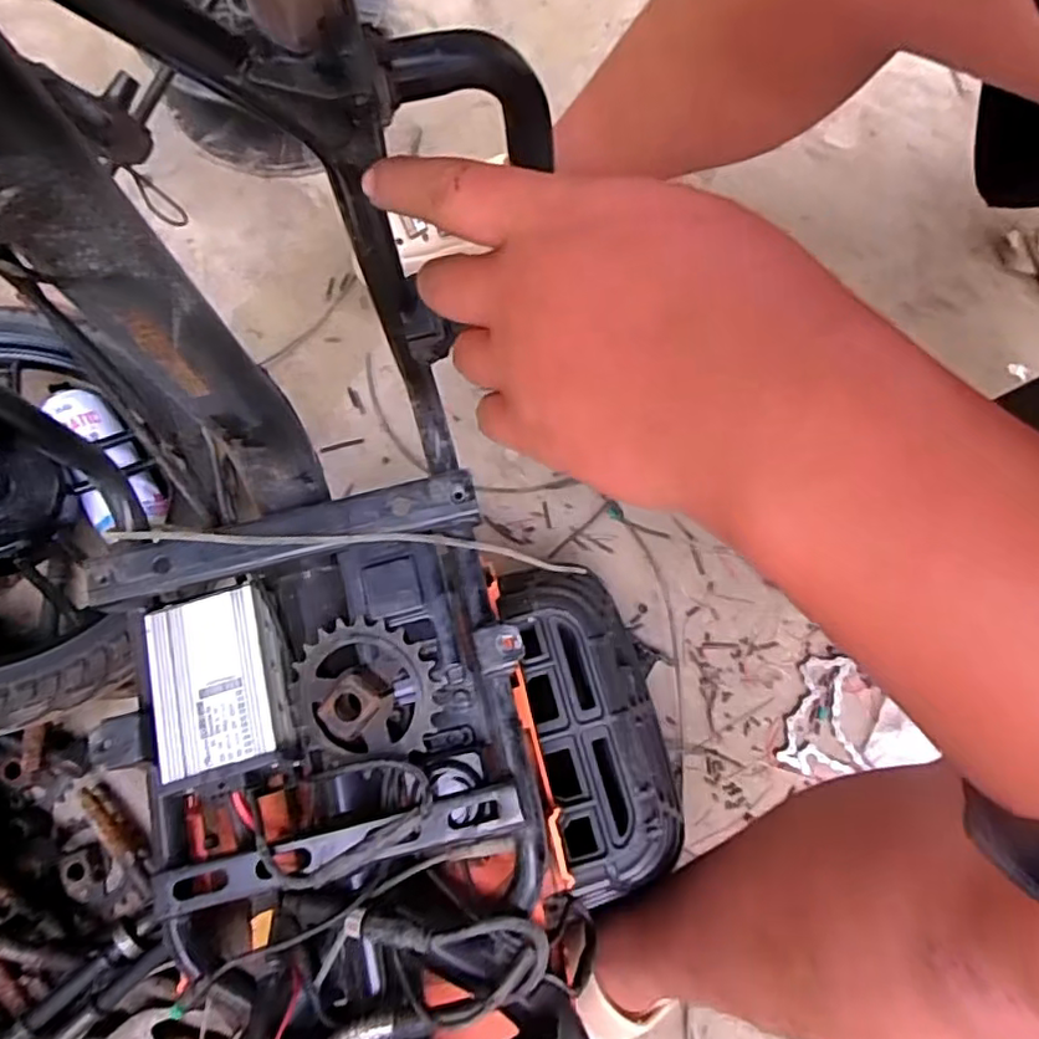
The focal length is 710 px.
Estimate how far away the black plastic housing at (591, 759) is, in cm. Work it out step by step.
Endpoints: (554, 572), (640, 889)
Real size ~ 22.8 cm
Size in pixels = sqrt((640 - 554)**2 + (889 - 572)**2) = 328 px
Distance = focal length * real size / size in pixels = 710 * 22.8 / 328 = 49.4 cm
